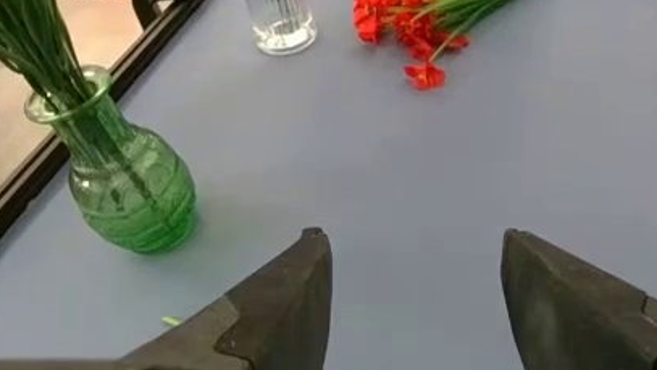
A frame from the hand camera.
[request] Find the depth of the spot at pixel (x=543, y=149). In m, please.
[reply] Roughly 0.381 m.
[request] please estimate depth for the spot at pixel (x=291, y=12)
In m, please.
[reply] Roughly 0.509 m.
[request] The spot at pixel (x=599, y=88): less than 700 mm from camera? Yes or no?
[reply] Yes.
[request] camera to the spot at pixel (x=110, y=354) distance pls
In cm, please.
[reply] Roughly 34.7 cm.
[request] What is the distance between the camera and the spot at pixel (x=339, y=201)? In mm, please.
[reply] Roughly 391 mm.
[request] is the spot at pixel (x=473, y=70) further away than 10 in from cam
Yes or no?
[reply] Yes.
